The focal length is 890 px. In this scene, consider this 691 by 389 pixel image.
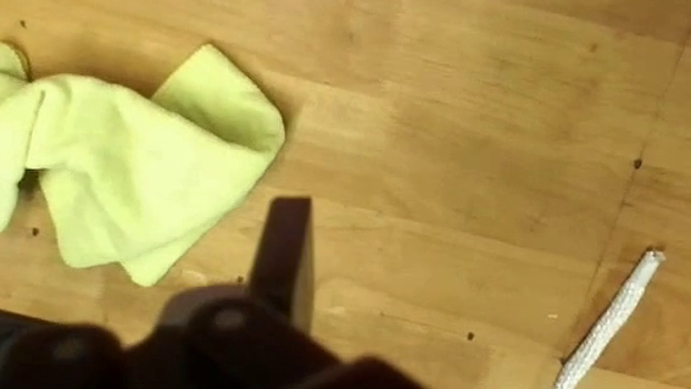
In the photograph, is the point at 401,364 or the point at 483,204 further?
the point at 401,364

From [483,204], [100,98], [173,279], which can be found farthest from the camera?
[173,279]

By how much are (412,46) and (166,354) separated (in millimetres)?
424

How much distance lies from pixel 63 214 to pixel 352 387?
0.50 meters

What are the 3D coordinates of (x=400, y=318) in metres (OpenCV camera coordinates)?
(0.038, 0.084, 0.616)

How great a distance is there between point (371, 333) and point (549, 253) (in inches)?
5.31

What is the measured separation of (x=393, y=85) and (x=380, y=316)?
0.17 m

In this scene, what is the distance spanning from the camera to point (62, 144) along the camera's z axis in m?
0.50

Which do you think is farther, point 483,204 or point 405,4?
point 483,204

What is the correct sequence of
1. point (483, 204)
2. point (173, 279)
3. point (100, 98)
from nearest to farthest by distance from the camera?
point (100, 98), point (483, 204), point (173, 279)

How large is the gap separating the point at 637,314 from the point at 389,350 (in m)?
0.17

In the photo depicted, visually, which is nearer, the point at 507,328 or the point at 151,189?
the point at 151,189

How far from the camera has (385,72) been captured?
0.53 m

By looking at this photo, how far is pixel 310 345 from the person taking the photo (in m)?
0.11

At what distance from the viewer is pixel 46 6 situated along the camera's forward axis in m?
0.54

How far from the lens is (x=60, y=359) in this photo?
0.350 ft

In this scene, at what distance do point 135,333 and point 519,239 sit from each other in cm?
27.6

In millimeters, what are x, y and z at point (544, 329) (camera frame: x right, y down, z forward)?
(134, 90, 608)

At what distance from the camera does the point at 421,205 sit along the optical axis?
1.881 feet

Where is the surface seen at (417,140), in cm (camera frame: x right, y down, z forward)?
(4.5, -3.3, 55.2)

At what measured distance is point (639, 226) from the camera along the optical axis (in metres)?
0.56

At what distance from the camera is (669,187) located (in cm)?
54.7

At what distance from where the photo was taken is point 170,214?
51.4 centimetres
